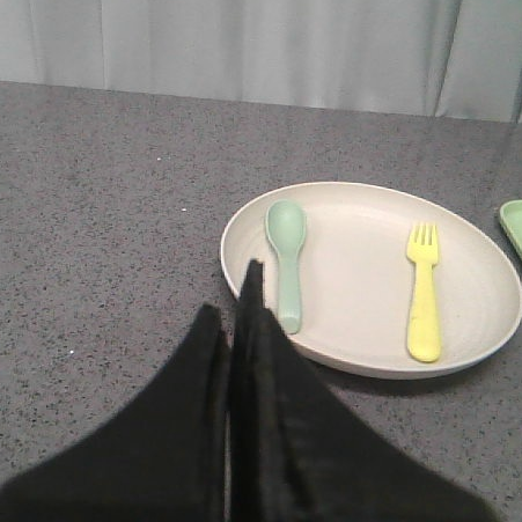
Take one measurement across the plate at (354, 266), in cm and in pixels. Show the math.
Real size ≈ 21.6 cm
Edge pixels: (221, 243), (520, 318)
Apparent size = √((520 − 221)² + (318 − 243)²) = 308 px
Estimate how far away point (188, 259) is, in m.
0.47
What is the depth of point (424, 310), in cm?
41.2
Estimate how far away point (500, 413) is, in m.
0.36
